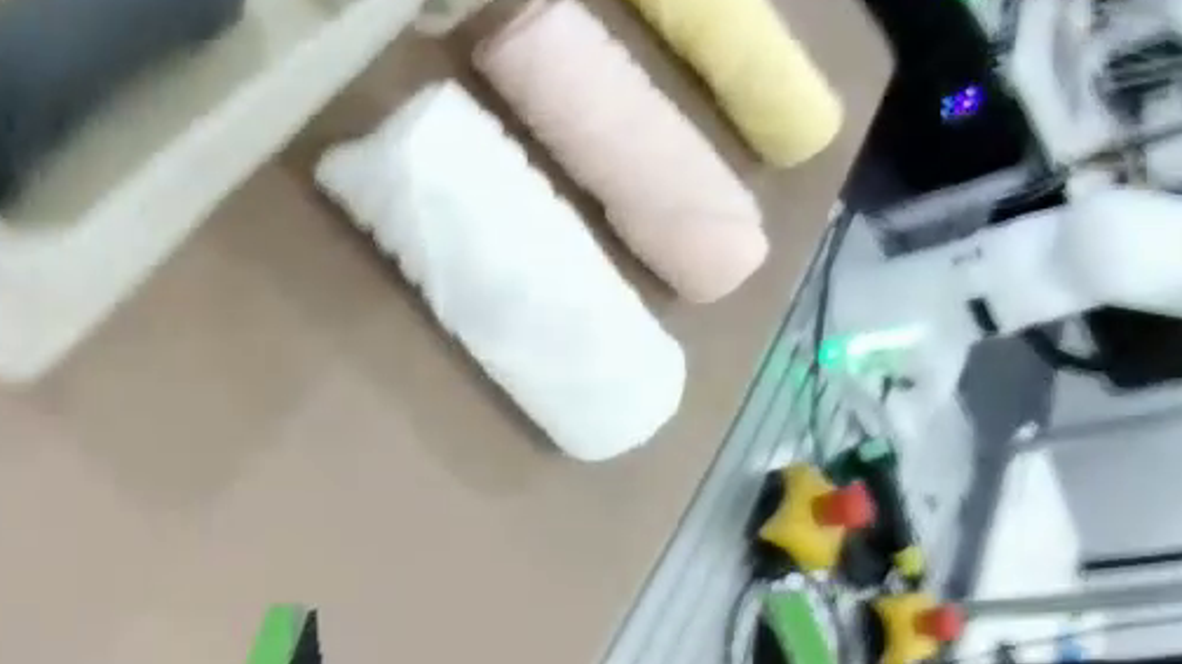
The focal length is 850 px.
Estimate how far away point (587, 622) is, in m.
0.470
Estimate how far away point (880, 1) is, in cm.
190.2
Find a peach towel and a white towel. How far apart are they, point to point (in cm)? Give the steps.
Peach towel: pixel (625, 141), depth ≈ 48.6 cm
White towel: pixel (446, 191), depth ≈ 38.2 cm
Gap in the image plane ≈ 11.0 cm
Depth gap = 48.6 - 38.2 = 10.4 cm
Distance = √(gap in the image plane² + depth gap²) = √(11.0² + 10.4²) = 15.1 cm
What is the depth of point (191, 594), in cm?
34.5
